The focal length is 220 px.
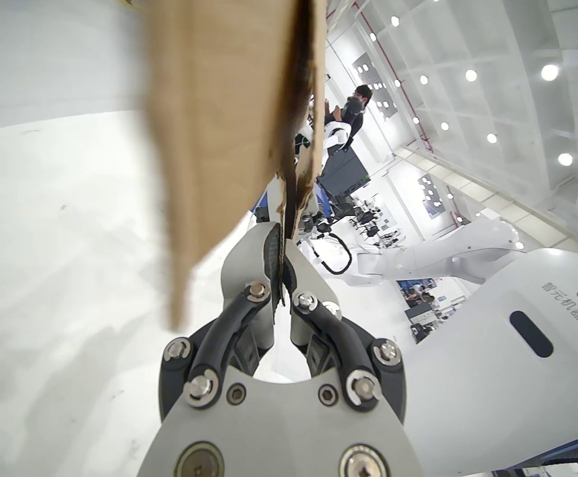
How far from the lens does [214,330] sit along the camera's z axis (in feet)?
0.247

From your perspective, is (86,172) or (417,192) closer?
(86,172)

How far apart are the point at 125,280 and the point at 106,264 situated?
0.034 meters

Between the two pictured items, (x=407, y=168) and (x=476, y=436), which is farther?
(x=407, y=168)

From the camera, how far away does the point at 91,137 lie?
1.279 feet

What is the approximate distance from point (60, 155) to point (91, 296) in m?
0.248

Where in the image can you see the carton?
(216,113)

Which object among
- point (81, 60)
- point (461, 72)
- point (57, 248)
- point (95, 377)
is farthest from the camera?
point (461, 72)

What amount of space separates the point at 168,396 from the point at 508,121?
6.522m

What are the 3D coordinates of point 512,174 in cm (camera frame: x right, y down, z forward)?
(524.7, -157.6, 449.4)

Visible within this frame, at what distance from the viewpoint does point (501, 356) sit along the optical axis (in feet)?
0.913

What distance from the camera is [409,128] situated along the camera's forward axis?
6183 millimetres

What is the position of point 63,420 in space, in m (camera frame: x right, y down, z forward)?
(-0.214, 0.173, 0.185)

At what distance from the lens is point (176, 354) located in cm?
7.4

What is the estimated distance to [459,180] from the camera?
224.95 inches

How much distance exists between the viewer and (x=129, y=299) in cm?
30.2

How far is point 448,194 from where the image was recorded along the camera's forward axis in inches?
241.44
